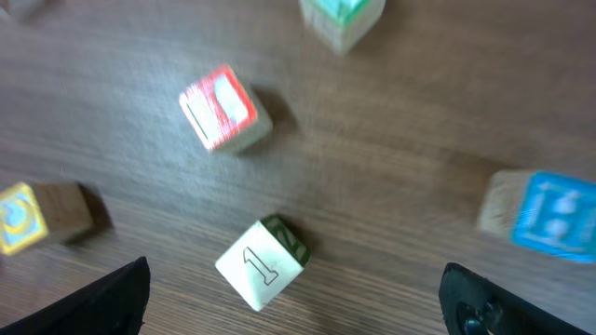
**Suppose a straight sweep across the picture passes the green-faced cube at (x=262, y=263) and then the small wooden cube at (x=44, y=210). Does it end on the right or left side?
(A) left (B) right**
A

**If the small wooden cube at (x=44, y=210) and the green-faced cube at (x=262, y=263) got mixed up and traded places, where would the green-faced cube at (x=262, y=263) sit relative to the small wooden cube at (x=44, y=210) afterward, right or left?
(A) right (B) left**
B

